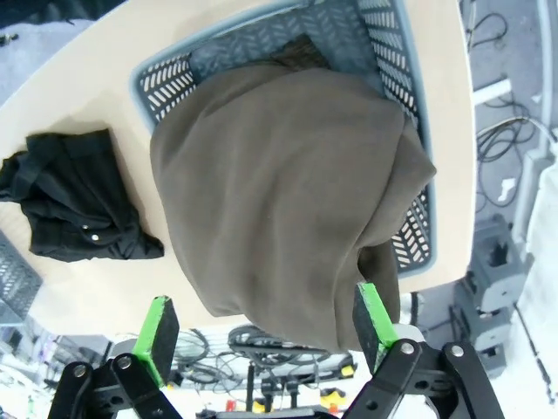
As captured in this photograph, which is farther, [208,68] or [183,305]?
[183,305]

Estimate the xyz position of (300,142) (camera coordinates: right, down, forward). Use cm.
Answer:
(1.3, -4.8, 19.8)

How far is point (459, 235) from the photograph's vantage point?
471 mm

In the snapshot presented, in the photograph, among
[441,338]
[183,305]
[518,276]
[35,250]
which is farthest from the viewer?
[441,338]

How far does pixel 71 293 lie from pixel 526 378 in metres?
2.74

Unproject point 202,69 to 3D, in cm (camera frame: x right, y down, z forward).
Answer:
(-8.7, -16.9, 32.9)

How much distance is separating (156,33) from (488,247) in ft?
6.00

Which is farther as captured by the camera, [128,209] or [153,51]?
[128,209]

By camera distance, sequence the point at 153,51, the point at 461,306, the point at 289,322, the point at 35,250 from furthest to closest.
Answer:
the point at 461,306 > the point at 35,250 > the point at 153,51 > the point at 289,322

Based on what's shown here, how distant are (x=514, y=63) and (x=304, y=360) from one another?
149.9 cm

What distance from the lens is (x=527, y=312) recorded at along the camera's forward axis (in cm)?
169.1

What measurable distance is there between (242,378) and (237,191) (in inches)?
44.45

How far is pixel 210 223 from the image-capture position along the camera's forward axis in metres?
0.23

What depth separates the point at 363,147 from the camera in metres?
0.19

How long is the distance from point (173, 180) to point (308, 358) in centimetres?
93.4

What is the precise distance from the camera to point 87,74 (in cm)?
33.2

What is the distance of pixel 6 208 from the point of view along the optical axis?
485 mm

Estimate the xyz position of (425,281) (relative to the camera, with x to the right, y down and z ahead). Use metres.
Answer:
(0.272, 0.118, 0.543)

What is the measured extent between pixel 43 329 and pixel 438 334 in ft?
12.36

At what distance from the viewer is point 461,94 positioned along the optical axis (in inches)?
12.90

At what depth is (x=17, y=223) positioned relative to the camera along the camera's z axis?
0.51 metres

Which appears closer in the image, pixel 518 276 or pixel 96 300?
pixel 96 300

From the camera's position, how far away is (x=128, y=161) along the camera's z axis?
0.41 meters
